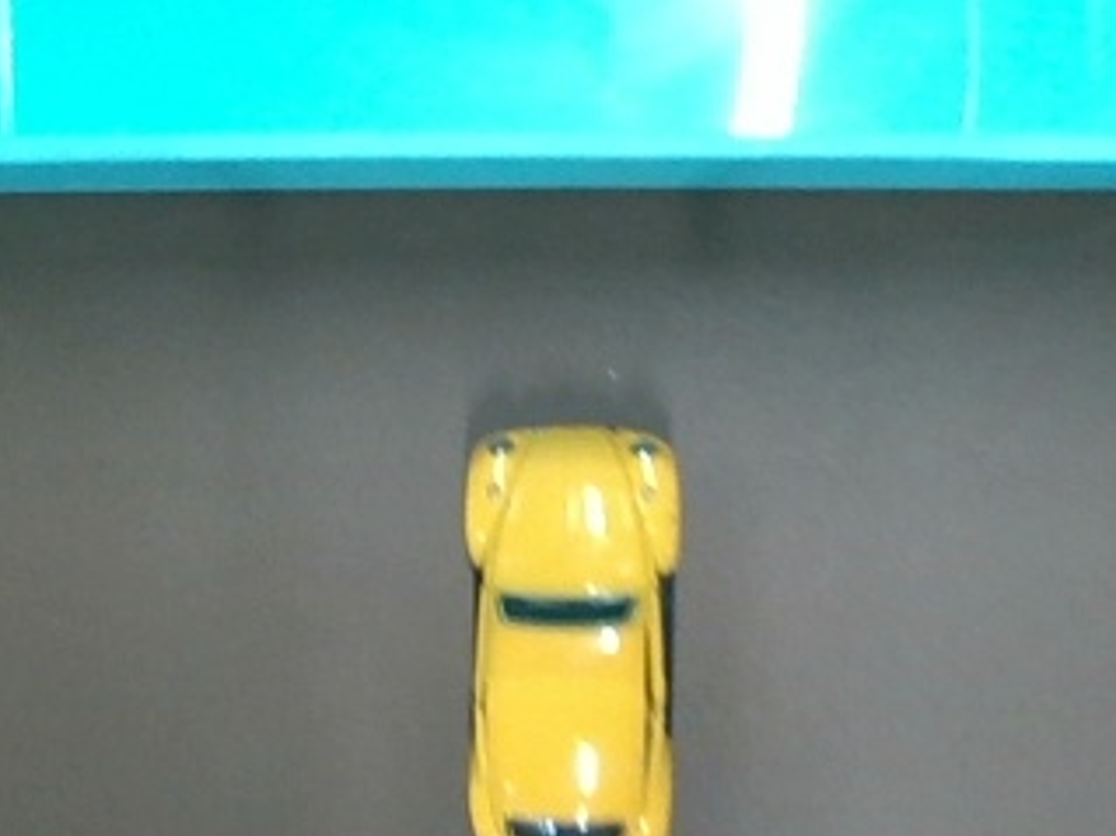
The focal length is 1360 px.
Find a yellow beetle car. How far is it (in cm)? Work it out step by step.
Position in the image: (571, 508)
Opposite edges: (477, 659), (669, 659)
Size in the image = 669 − 477 = 192 px
Physical size ≈ 4.2 cm
Distance = focal length × physical size / size in the image = 1360 × 4.2 / 192 = 29.8 cm
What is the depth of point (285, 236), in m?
0.31
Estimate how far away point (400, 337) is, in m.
0.31
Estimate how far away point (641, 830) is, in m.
0.30
